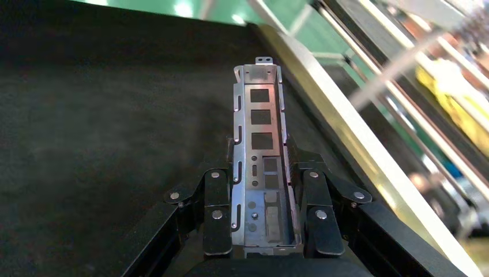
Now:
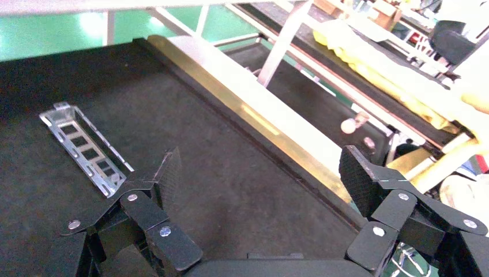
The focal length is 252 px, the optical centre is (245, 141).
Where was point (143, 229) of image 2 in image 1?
on the gripper
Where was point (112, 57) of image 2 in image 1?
[222, 35]
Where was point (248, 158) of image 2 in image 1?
hidden
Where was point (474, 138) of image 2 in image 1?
out of view
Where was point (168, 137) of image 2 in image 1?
hidden
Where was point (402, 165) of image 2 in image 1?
[487, 253]
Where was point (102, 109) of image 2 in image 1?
[203, 85]
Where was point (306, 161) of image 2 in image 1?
[406, 217]
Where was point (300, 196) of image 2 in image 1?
hidden
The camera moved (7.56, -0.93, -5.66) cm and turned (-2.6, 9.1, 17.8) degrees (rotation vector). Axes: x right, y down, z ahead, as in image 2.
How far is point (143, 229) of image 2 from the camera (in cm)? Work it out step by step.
Match in image 1: it moves with the camera, so can't triangulate
Depth ≈ 8.7 cm
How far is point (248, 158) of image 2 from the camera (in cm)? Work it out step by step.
Match in image 1: hidden, so can't triangulate
Depth ≈ 37.9 cm
